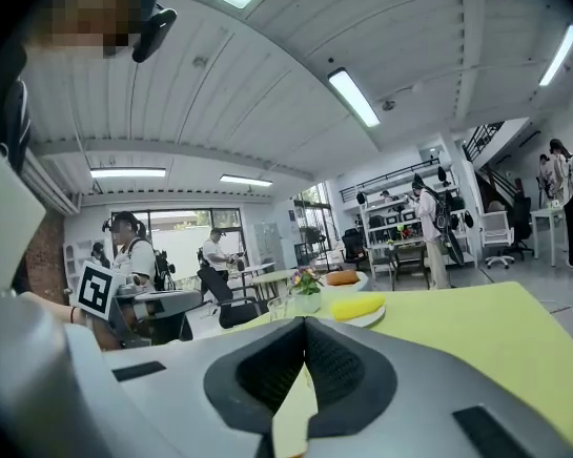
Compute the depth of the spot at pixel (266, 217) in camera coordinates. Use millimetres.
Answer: 5361 millimetres.
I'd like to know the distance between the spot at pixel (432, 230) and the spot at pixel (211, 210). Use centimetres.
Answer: 513.9 centimetres.
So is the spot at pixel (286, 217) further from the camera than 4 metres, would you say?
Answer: Yes.
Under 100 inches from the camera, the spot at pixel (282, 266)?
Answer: No.
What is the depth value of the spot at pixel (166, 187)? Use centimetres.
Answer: 338.9 centimetres.
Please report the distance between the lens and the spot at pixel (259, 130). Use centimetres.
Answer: 238.7 centimetres.
